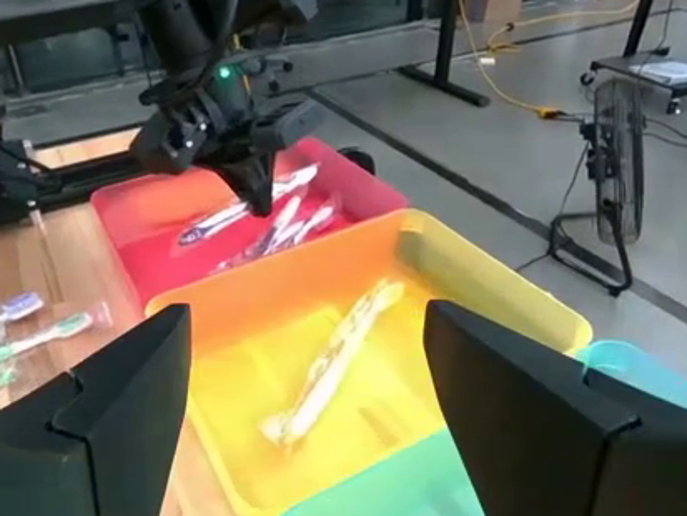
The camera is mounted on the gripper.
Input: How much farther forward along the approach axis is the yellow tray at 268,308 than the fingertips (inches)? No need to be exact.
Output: 12 in.
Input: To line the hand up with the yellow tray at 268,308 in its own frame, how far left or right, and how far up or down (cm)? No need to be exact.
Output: Left by 1 cm, down by 16 cm.
